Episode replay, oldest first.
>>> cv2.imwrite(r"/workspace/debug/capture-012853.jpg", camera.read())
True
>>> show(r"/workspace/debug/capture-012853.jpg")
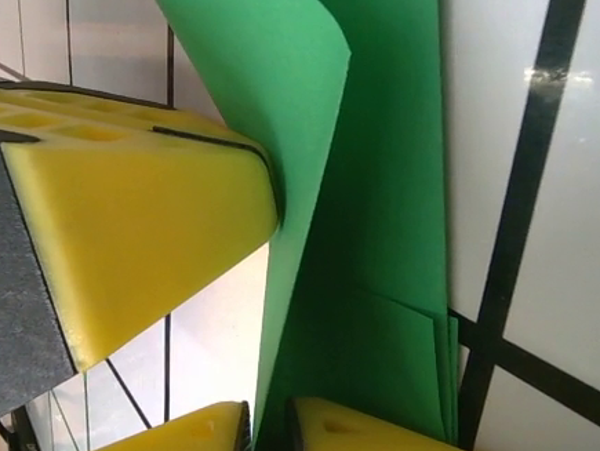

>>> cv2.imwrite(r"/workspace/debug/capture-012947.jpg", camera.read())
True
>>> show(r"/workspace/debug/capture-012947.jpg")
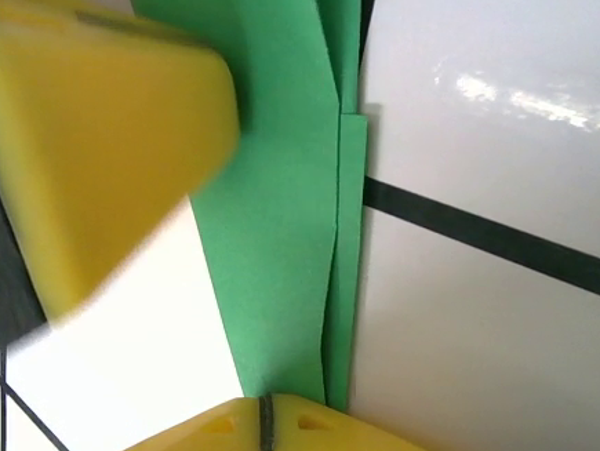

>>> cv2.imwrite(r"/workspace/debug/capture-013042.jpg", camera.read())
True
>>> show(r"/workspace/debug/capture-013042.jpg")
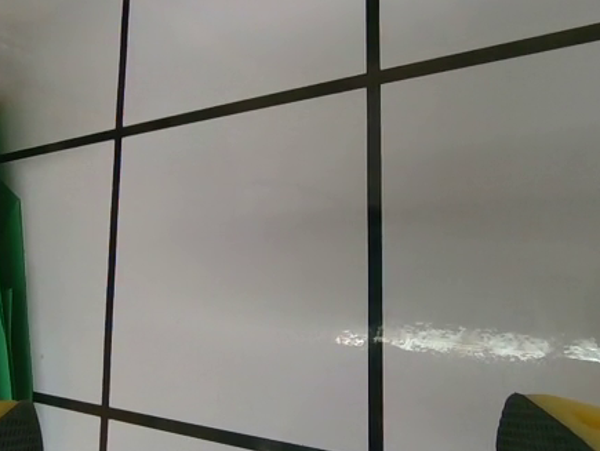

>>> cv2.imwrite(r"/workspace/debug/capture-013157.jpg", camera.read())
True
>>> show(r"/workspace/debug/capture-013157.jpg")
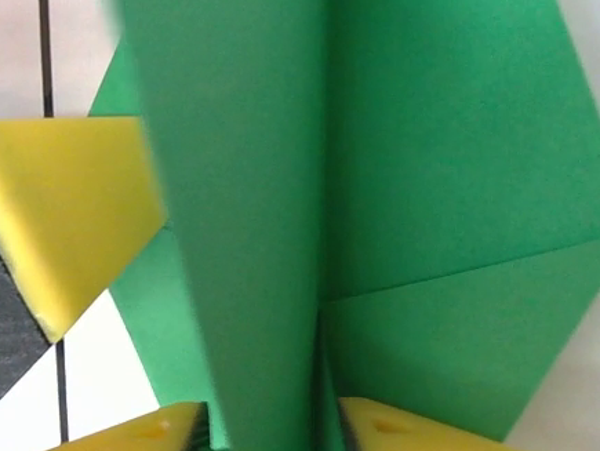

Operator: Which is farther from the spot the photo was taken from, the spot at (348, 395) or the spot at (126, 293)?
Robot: spot at (126, 293)
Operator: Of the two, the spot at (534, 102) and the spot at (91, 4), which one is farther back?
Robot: spot at (91, 4)
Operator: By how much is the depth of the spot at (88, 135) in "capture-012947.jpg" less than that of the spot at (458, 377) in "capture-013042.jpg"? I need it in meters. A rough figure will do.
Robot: 0.07
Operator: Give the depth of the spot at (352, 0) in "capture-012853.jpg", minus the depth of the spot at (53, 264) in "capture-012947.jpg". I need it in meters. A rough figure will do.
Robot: 0.02
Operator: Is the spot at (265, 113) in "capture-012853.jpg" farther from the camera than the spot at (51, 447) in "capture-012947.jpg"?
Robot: no
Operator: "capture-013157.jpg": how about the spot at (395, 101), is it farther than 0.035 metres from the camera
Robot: yes
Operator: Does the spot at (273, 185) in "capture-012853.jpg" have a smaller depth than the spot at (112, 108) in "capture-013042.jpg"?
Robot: yes
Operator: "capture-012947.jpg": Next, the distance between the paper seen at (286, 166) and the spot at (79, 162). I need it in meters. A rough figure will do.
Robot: 0.03
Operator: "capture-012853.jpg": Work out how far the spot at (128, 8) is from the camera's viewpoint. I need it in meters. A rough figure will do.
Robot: 0.16
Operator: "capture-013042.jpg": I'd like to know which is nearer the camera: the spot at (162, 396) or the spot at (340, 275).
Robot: spot at (340, 275)
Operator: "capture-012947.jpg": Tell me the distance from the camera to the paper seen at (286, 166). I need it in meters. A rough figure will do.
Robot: 0.08
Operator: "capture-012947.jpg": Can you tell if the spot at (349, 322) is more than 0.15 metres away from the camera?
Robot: no
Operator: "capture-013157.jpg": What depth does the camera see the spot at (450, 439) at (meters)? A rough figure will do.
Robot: 0.07
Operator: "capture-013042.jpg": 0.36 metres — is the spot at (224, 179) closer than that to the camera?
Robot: yes
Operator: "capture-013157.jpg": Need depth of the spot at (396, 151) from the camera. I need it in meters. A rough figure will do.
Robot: 0.09
